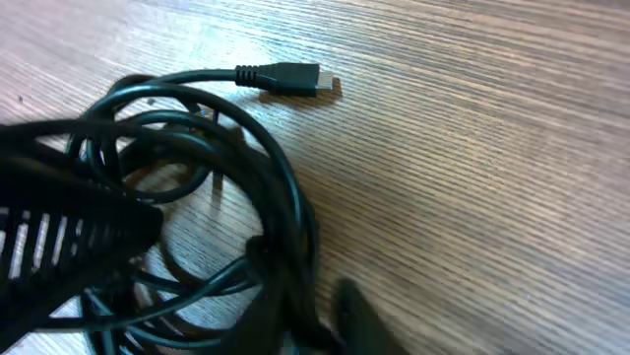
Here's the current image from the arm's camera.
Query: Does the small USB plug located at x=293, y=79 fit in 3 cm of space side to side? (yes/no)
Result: Yes.
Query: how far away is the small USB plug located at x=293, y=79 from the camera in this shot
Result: Close to 0.143 m.
